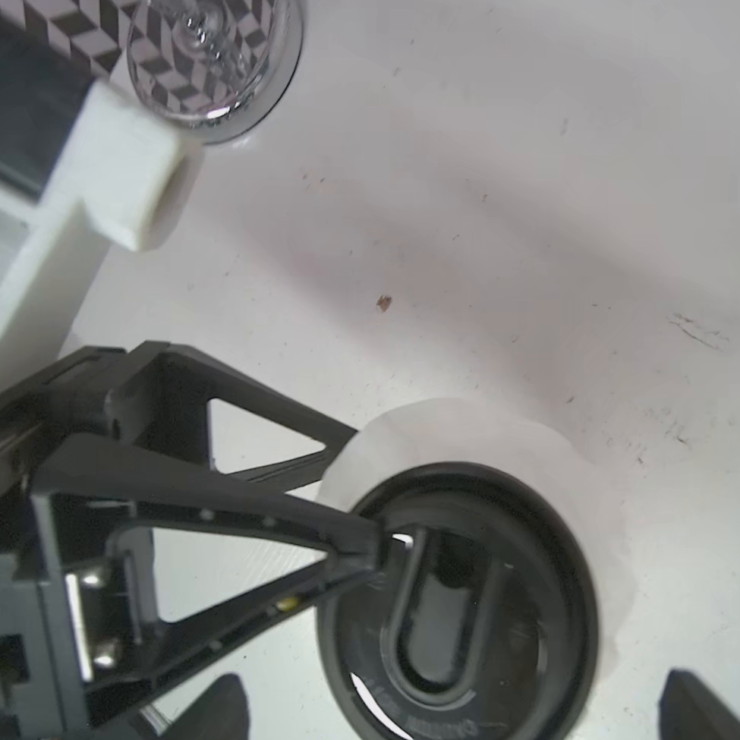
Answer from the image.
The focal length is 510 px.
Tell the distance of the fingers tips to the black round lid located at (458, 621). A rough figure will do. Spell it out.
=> fifty-five millimetres
